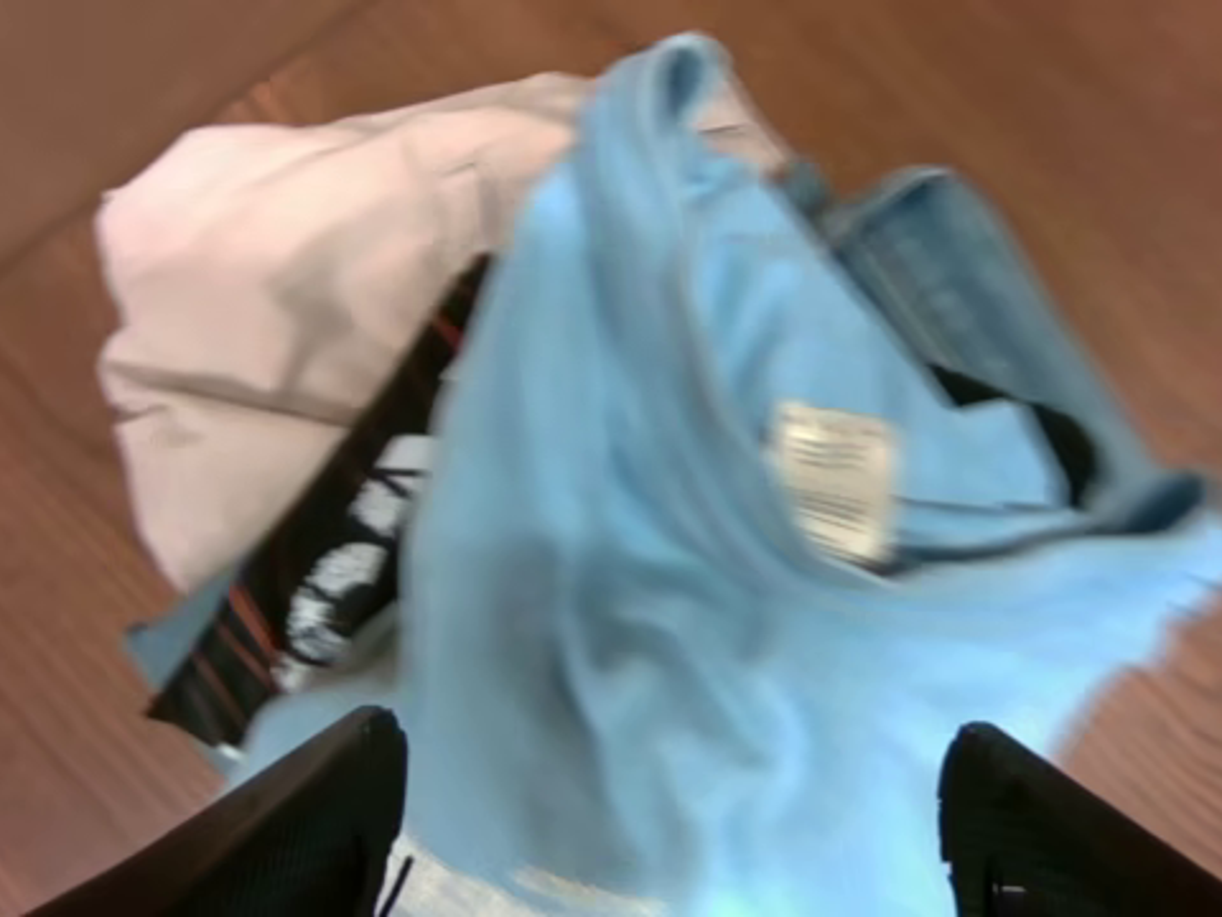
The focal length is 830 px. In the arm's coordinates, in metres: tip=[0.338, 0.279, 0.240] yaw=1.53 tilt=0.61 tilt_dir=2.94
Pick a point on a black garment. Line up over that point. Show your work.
Black garment: at (347, 551)
Where the gripper would land: (634, 677)
Error right in the image ≈ -0.076 m
Error up in the image ≈ 0.027 m
Image right, in the arm's axes = (cos(yaw), sin(yaw)) = (cos(1.53), sin(1.53)) = (0.041, 0.999)
Image up, in the arm's axes = (-sin(yaw), cos(yaw)) = (-0.999, 0.041)
Move = error right · image right + error up · image up = -0.076 · (0.041, 0.999) + 0.027 · (-0.999, 0.041) = (-0.030, -0.075) m
Goal = tip + move = (0.338, 0.279) + (-0.030, -0.075) = (0.308, 0.204) m
Length of the move = √((-0.030)² + (-0.075)²) = 0.081 m
Already lined up (within 0.02 m)? 0.081 ≥ 0.02, so no
